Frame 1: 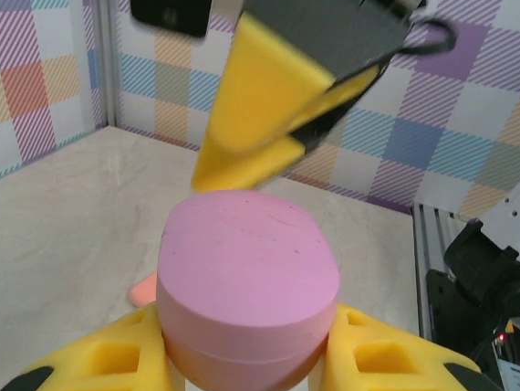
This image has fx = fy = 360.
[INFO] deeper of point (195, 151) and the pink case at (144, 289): point (195, 151)
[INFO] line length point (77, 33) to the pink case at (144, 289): 58.7 cm
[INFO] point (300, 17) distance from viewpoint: 10.9 cm
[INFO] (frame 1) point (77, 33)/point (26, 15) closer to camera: point (26, 15)
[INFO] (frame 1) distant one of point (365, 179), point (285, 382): point (365, 179)
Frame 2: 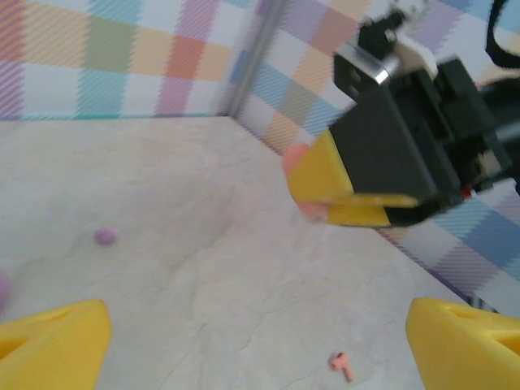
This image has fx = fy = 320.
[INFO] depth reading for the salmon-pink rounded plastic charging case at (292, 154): 19.0 cm
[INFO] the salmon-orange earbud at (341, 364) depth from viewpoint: 37.3 cm
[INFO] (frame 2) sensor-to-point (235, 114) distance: 91.2 cm
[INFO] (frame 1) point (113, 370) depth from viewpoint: 6.9 cm
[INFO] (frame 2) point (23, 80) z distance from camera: 48.6 cm
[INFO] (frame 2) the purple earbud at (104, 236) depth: 36.8 cm
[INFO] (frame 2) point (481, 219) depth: 62.8 cm
